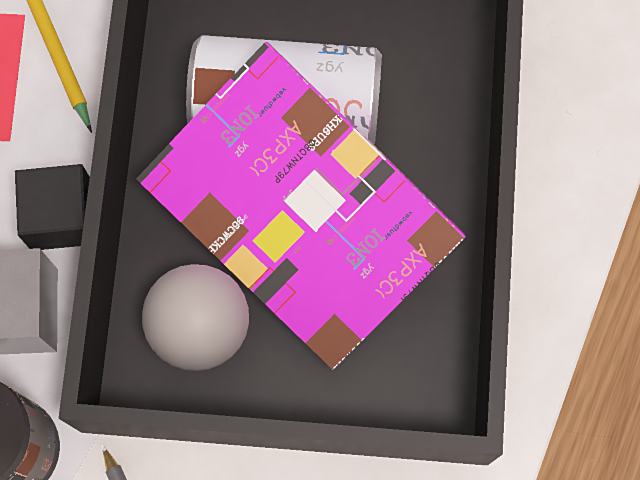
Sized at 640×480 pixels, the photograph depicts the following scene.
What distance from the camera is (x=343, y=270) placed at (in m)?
0.825

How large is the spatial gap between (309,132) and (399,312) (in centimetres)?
13.4

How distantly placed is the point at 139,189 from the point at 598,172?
0.308 m

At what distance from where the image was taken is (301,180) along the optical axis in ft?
2.693

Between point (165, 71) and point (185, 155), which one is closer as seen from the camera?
point (185, 155)

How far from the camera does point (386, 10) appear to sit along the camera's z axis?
2.990 feet

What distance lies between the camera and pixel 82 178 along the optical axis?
841 millimetres

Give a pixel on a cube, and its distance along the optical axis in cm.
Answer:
(51, 206), 83.5 cm

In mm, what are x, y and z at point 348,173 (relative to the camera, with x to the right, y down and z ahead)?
(18, -41, 818)

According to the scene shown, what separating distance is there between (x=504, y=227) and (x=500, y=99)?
0.297ft

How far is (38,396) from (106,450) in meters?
0.058

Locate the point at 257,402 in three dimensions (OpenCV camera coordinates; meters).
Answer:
(-0.040, 0.104, 0.843)

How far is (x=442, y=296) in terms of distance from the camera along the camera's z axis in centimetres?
86.0

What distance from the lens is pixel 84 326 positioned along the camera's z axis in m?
0.783

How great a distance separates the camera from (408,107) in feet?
2.930

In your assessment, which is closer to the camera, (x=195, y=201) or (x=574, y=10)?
(x=195, y=201)

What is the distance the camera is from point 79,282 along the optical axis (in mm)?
790
